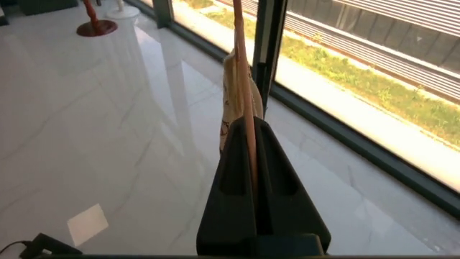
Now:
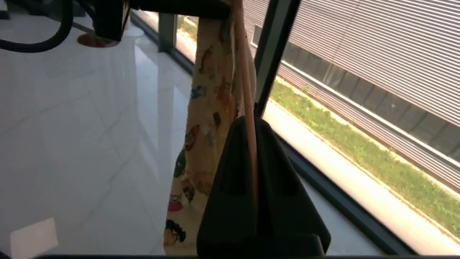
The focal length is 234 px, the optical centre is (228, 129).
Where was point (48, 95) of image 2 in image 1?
[63, 92]
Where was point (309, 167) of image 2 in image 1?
[331, 120]
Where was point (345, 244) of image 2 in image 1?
[376, 192]
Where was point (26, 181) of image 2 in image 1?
[64, 176]
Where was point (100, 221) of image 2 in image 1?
[136, 202]
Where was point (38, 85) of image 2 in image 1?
[52, 84]
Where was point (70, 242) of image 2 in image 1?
[114, 224]
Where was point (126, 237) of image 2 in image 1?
[163, 212]
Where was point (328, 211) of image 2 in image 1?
[356, 162]
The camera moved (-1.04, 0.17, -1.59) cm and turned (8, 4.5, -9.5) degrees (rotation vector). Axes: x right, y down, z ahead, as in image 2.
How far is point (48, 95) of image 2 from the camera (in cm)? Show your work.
Match in image 1: (63, 92)
Lens distortion: small
Corrected for the turn = (63, 92) rotated by (-8, -4.5, 9.5) degrees = (44, 94)
Parallax in x = 44 - 48 = -4 px, too small to triangulate
Depth: about 139.8 cm
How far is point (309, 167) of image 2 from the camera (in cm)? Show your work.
Match in image 1: (331, 120)
Lens distortion: small
Corrected for the turn = (331, 120) rotated by (-8, -4.5, 9.5) degrees = (308, 168)
Parallax in x = 308 - 309 = -1 px, too small to triangulate
Depth: about 120.1 cm
